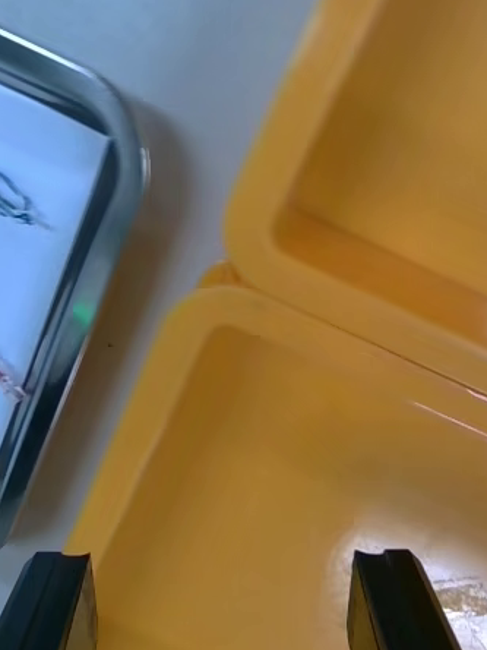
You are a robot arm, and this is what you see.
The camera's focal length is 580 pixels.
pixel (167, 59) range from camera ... 0.230 m.
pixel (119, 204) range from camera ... 0.222 m.
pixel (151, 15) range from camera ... 0.224 m.
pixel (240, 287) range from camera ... 0.195 m.
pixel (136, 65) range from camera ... 0.231 m.
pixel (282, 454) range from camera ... 0.294 m.
